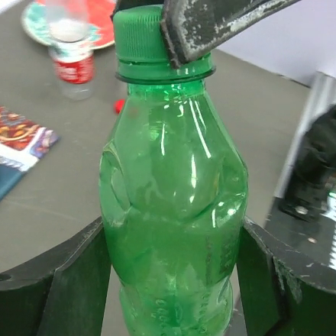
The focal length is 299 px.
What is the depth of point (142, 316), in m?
0.13
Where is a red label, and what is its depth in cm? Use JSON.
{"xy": [76, 70], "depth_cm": 50.0}
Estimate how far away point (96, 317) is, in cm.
11.4
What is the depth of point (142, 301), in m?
0.13
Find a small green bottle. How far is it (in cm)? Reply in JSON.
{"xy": [172, 199], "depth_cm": 10.4}
